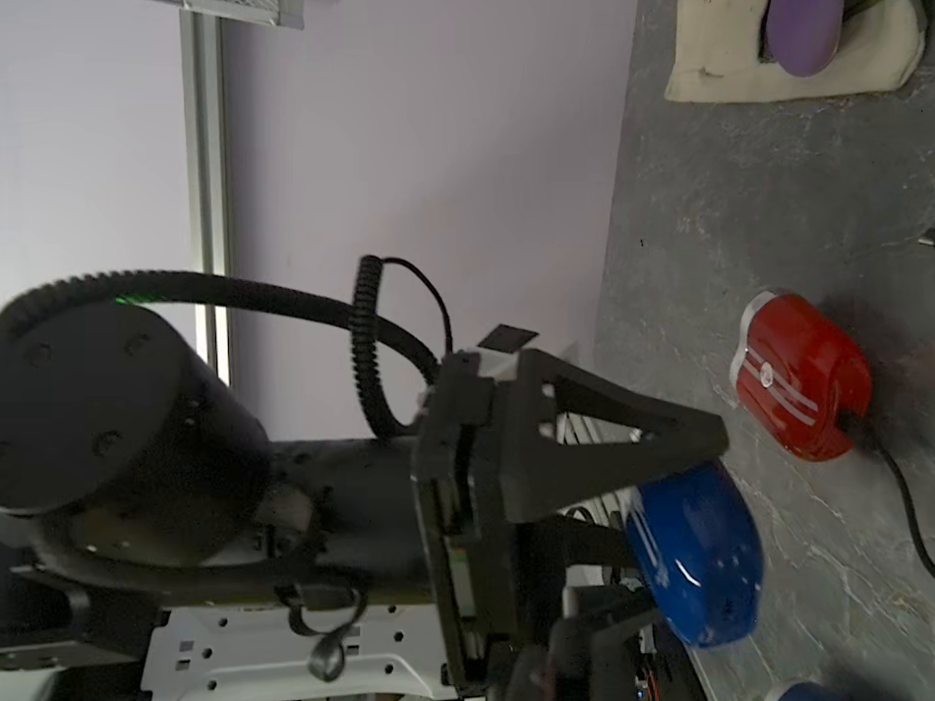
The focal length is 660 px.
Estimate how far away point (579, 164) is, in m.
0.666
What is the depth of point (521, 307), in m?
0.712
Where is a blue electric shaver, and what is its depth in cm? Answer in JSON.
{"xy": [695, 557], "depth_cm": 20.3}
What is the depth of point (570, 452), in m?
0.210
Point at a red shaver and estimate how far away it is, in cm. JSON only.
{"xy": [804, 376], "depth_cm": 26.9}
